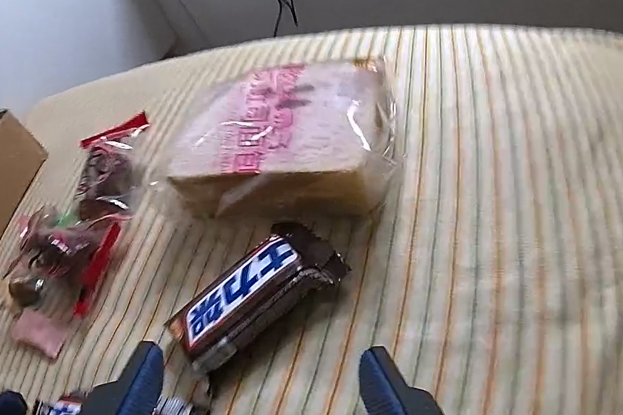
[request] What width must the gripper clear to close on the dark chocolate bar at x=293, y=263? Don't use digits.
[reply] Three centimetres
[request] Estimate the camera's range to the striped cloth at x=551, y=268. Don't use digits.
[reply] Eleven centimetres
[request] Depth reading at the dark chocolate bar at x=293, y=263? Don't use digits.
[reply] Fourteen centimetres
